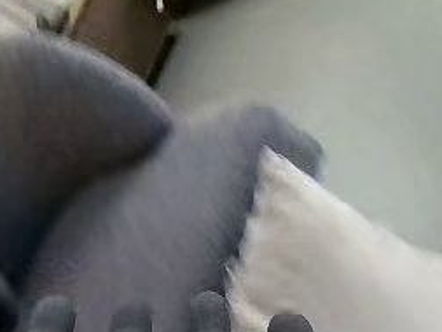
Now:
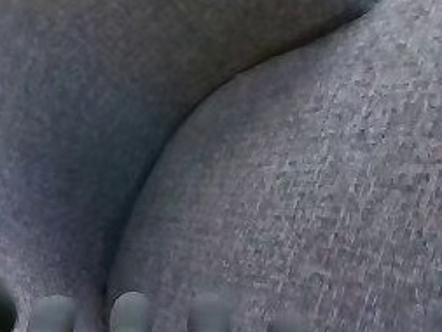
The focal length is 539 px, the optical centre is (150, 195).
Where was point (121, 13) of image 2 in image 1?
[0, 137]
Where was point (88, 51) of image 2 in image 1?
out of view
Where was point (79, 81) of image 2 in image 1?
out of view
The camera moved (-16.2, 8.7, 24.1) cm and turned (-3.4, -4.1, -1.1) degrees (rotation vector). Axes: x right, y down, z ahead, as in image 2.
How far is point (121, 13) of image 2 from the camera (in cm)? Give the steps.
Match in image 1: (0, 137)
Lens distortion: small
Corrected for the turn = (0, 137) rotated by (3.4, 4.1, 1.1) degrees = (41, 103)
Parallax in y = 103 − 13 = 90 px
Pixels from centre = 103 − 195 = -92 px
Depth = (focal length × move down − pixels from centre × move ahead) ÷ parallax = (539 × 8.7 − (-92) × 24.1) ÷ 90 = (4689.3 − (-2217.2)) ÷ 90 = 6906.5 ÷ 90 = 76.7 cm
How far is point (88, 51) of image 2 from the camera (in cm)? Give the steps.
Match in image 1: out of view, so can't triangulate
Estimated depth ≈ 83.2 cm
